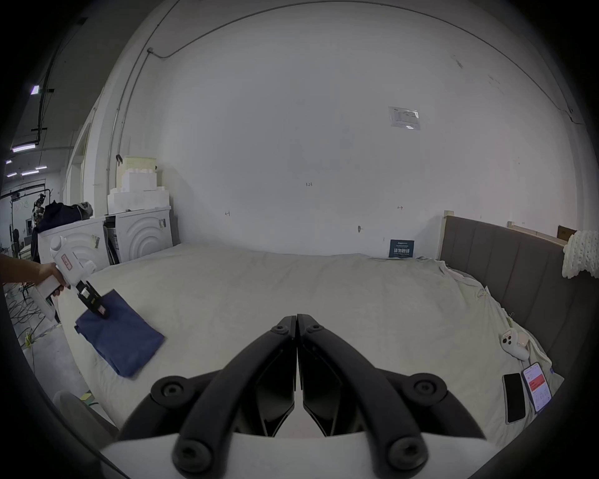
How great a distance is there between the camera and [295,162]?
1.131 m

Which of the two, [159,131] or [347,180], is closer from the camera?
[347,180]

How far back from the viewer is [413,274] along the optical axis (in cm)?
75.8

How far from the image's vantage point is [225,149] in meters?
1.215

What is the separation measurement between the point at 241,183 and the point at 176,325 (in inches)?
42.21

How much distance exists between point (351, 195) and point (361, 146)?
345 mm

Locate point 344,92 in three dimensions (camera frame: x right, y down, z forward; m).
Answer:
(0.317, -1.035, 0.941)

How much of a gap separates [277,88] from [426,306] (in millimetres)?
1602

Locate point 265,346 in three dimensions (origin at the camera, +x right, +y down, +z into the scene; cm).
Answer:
(-1.5, 4.8, 7.0)

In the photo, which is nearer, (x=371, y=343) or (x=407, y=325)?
(x=371, y=343)

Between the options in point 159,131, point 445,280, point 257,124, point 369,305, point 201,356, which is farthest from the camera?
point 159,131

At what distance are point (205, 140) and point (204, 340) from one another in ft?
4.961

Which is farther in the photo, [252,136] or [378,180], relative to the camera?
[252,136]

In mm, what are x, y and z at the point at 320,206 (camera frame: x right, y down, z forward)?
(141, -216, 1158)

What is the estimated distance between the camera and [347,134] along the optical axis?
3.337ft

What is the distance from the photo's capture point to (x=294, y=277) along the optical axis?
2.600 feet

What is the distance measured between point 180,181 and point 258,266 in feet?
4.007

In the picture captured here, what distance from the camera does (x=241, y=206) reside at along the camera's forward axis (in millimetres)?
1283

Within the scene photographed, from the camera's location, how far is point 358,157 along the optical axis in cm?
103.7

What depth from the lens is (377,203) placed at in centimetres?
107.3

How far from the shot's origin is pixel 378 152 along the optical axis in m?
1.000

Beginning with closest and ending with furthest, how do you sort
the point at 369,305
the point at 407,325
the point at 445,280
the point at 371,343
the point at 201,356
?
the point at 201,356, the point at 371,343, the point at 407,325, the point at 369,305, the point at 445,280

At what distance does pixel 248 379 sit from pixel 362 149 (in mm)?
1239
